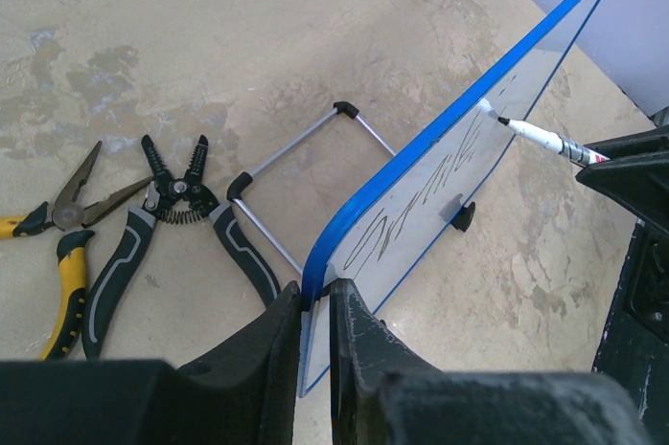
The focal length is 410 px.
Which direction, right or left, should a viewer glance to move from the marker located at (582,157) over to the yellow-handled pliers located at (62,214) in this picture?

left

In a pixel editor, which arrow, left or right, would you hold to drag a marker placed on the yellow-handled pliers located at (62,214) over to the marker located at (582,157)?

right

